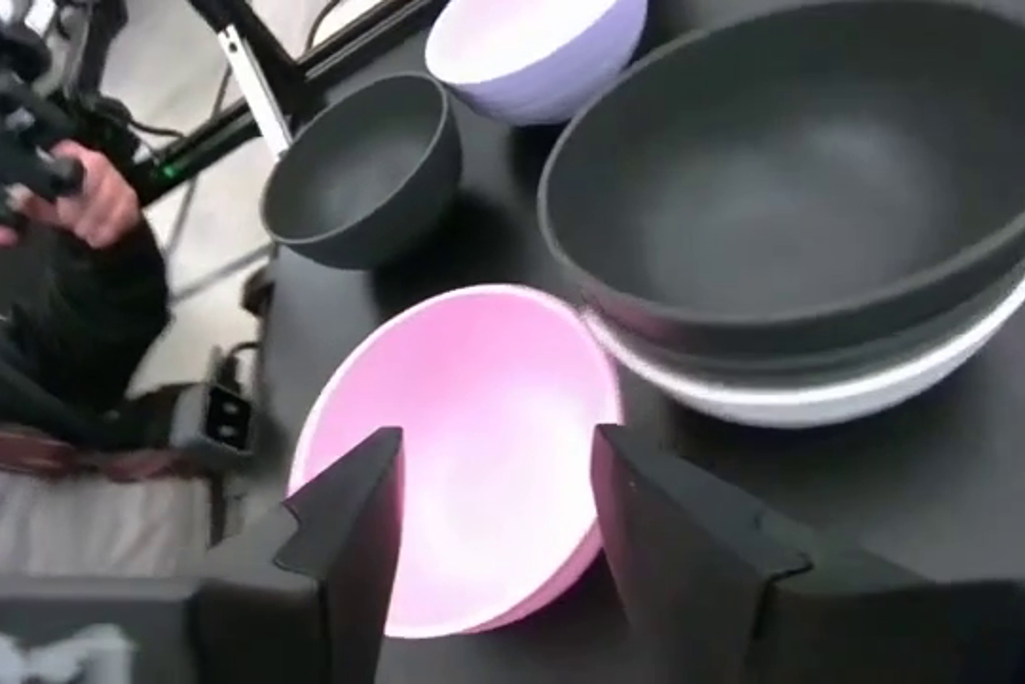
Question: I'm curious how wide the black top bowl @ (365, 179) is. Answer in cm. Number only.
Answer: 13.7

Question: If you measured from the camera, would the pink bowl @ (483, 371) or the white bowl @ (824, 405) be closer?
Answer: white bowl

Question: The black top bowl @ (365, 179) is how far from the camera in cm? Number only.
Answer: 45.5

